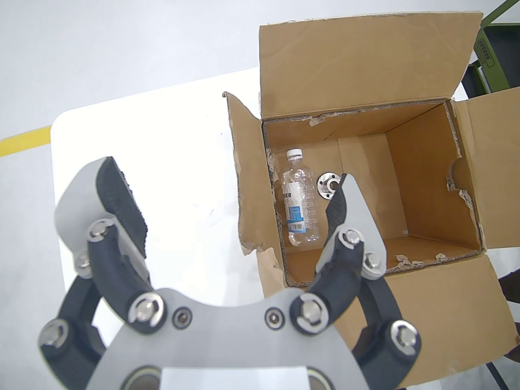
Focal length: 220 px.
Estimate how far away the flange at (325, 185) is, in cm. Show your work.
True size ~ 5.6 cm
Opposite edges: (321, 196), (331, 172)
Size in the image = sqrt((331 - 321)**2 + (196 - 172)**2) = 26 px
Distance from the camera = focal length * true size / size in the image = 220 * 5.6 / 26 = 47.4 cm
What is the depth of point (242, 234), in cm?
18.8
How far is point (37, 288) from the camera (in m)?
1.010
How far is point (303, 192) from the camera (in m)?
0.420
